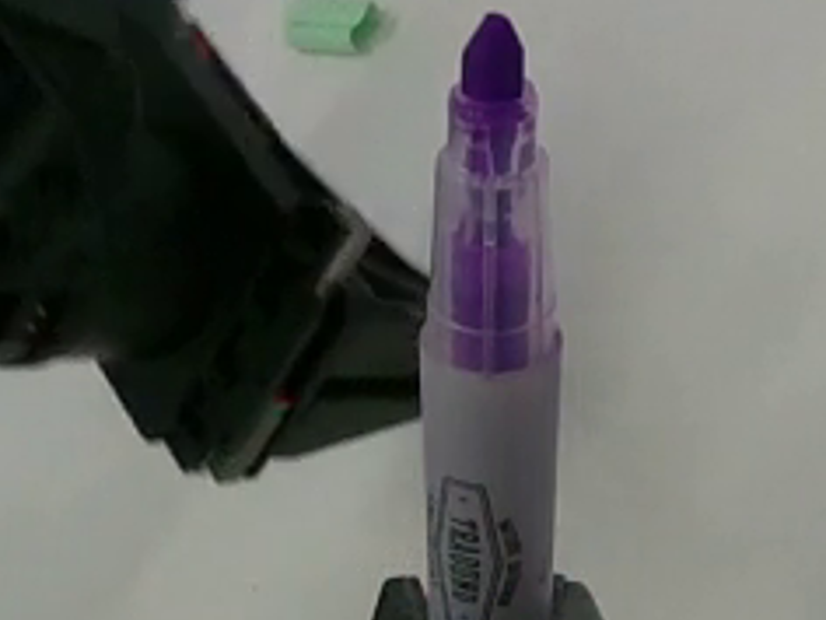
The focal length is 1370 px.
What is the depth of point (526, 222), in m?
0.097
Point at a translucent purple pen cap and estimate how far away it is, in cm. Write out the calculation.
Location: (491, 317)
Edges: (491, 15), (491, 373)
Span in pixels = 373 - 15 = 358 px
Real span ≈ 2.6 cm
Depth = focal length * real span / span in pixels = 1370 * 2.6 / 358 = 9.9 cm
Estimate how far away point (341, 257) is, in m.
0.302
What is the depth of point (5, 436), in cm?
55.7
